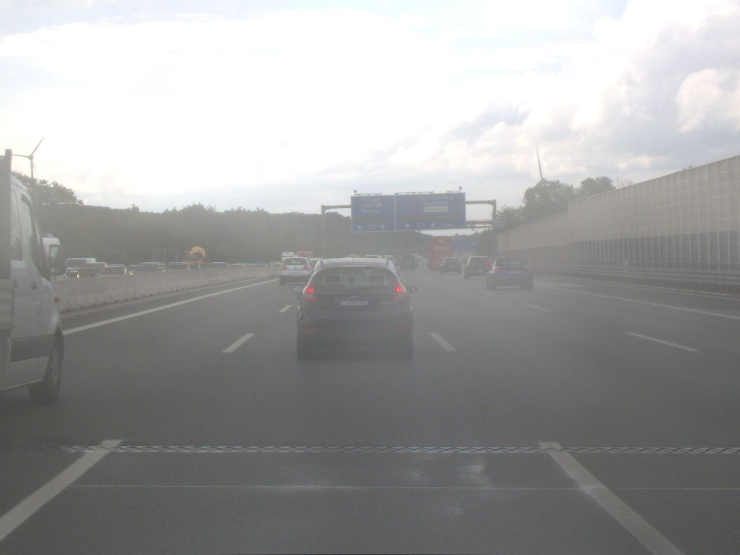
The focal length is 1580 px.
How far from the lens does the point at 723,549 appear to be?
26.7ft

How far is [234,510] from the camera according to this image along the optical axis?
9371 millimetres

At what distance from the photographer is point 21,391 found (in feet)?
45.5

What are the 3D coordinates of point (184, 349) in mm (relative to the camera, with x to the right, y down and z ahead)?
(-2924, 1124, 24899)

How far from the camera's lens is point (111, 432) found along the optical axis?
13297 mm

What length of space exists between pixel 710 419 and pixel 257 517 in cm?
652

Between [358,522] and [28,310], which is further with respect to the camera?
[28,310]

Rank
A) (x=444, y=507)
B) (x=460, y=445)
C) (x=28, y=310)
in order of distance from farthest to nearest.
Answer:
(x=28, y=310) > (x=460, y=445) > (x=444, y=507)

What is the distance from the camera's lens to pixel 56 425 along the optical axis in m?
14.0

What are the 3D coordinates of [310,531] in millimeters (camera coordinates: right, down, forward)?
(-328, 1378, 8674)

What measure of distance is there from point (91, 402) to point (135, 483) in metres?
5.71

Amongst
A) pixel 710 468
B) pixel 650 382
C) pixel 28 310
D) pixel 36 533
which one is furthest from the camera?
pixel 650 382

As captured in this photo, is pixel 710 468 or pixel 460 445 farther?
pixel 460 445

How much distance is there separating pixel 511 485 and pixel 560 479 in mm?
387

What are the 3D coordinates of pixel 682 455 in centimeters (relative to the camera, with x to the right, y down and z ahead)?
(236, 133, 1200)

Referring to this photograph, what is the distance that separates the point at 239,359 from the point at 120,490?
12.2m

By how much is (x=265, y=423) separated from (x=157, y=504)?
4.56 m

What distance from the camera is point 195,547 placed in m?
8.24

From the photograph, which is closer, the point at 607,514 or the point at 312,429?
the point at 607,514

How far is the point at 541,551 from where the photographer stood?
8178 millimetres

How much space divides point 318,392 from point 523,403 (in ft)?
8.13

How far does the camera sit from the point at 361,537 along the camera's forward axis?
8479mm

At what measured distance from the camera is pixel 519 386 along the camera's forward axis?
17901 mm
